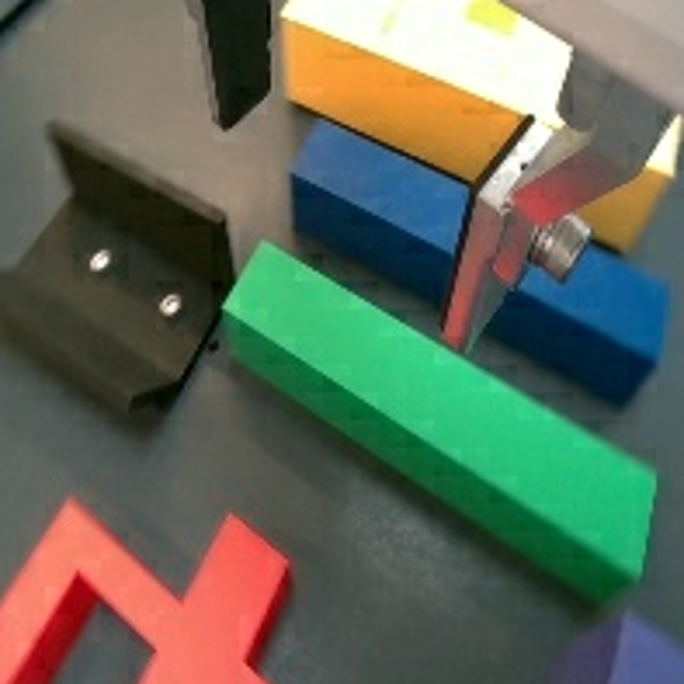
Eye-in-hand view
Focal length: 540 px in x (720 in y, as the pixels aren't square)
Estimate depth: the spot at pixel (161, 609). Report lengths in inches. The depth is 8.4 inches.
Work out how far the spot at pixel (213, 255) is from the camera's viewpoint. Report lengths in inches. About 11.3 inches from the camera.
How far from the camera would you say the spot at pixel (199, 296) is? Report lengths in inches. Roughly 11.9 inches.
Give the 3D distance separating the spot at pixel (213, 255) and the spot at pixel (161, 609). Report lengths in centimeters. 13.6 centimeters or so.
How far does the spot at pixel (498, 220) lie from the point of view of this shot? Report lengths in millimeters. The depth is 116 millimeters.
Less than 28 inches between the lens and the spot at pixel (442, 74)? yes
